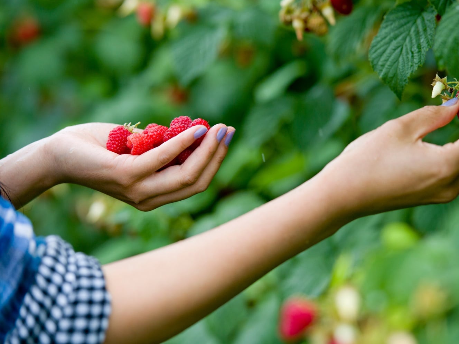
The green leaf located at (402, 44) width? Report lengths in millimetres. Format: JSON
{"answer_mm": 42}

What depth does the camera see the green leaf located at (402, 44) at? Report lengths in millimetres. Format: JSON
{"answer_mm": 607}

